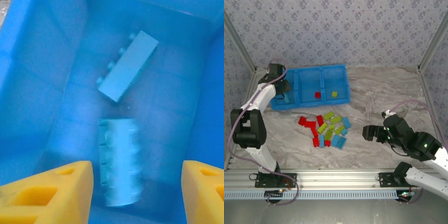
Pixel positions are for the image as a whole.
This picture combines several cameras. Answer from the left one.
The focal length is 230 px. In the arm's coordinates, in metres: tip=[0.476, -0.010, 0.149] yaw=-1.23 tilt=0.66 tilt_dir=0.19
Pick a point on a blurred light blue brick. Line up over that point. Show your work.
Blurred light blue brick: at (120, 160)
Where the gripper would land: (124, 155)
Offset right in the picture ≈ -0.004 m
Offset up in the picture ≈ -0.004 m
Picture right, in the arm's axes = (cos(yaw), sin(yaw)) = (cos(-1.23), sin(-1.23)) = (0.334, -0.942)
Picture up, in the arm's axes = (-sin(yaw), cos(yaw)) = (0.942, 0.334)
Move = offset right × picture right + offset up × picture up = -0.004 × (0.334, -0.942) + (-0.004) × (0.942, 0.334) = (-0.005, 0.002) m
New position = tip + move = (0.476, -0.010) + (-0.005, 0.002) = (0.471, -0.008) m
Distance to move = √((-0.005)² + 0.002²) = 0.005 m
Already lined up (within 0.02 m)? 0.005 < 0.02, so yes
